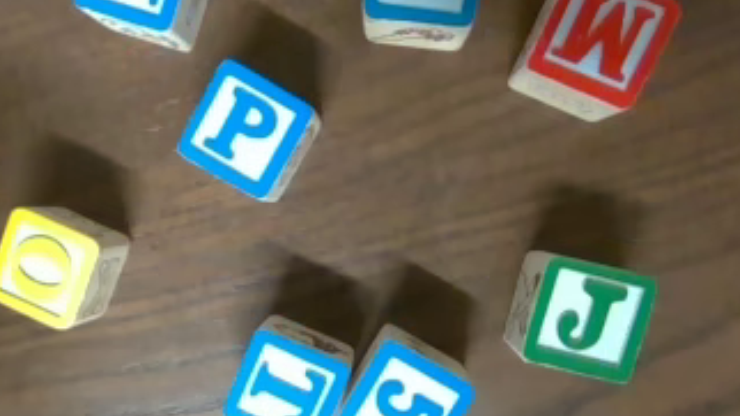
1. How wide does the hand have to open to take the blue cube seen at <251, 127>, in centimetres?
About 3.3 centimetres, judging by the image.
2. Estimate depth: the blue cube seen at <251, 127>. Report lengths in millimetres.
210 millimetres or so.
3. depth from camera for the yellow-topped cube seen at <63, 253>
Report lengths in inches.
Around 8.8 inches.
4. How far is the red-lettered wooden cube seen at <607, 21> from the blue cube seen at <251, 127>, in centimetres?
~9.7 centimetres
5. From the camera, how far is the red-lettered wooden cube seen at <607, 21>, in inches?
7.6 inches from the camera.
